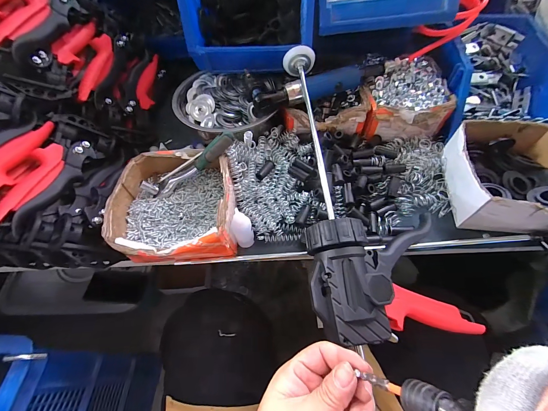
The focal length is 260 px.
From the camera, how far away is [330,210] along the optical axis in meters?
0.310

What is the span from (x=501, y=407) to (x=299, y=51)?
42.7 cm

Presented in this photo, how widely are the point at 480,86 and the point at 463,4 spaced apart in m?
0.136

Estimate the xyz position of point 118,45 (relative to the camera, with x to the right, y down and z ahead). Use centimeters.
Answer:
(-27.7, -28.4, 45.4)

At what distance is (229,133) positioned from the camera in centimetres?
35.0

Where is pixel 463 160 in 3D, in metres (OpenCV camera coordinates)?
(0.254, -0.061, 0.342)

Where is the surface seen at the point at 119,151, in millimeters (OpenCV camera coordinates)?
(-264, -91, 435)

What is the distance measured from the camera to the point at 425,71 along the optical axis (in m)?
0.439

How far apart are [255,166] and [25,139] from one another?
0.309 meters

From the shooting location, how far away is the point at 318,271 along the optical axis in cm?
27.2

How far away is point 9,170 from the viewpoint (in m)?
0.322

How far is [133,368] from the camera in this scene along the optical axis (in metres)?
0.659

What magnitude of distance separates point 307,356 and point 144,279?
62.4cm

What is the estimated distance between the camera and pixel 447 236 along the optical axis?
366mm

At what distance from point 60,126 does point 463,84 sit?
0.603 m

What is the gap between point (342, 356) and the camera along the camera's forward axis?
202 mm

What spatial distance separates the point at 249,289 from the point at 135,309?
348 mm

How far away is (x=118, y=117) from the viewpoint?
0.427m

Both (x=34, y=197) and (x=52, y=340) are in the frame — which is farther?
(x=52, y=340)

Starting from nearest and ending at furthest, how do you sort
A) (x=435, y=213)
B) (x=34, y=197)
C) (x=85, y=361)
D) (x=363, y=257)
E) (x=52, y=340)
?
(x=363, y=257) → (x=34, y=197) → (x=435, y=213) → (x=85, y=361) → (x=52, y=340)

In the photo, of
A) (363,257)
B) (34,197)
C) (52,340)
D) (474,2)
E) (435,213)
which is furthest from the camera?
(52,340)

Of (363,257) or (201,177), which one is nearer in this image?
(363,257)
